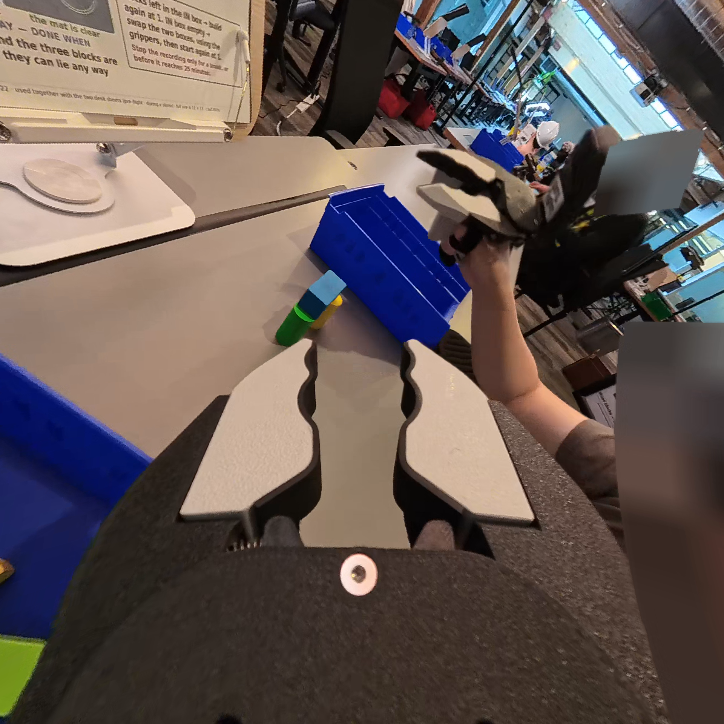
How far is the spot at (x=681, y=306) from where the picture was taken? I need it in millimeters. 4661 millimeters
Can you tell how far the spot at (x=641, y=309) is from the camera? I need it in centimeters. 364.6 centimeters
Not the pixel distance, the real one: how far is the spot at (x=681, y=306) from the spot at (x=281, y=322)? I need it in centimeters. 661.0 centimeters
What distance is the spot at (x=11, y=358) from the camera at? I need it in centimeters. 24.7 centimeters
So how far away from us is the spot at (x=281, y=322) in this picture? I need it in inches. 16.8 inches
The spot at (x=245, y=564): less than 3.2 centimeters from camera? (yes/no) no
